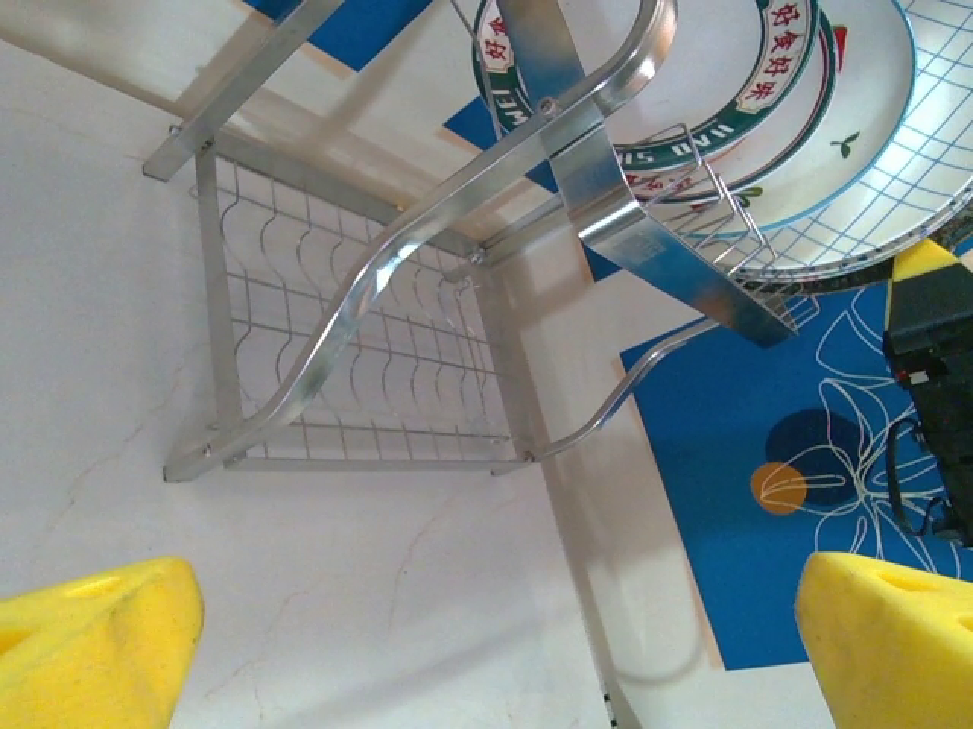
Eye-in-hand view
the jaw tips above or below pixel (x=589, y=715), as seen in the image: above
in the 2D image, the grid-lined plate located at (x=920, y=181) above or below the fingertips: above
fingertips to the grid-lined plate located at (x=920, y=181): 16 inches
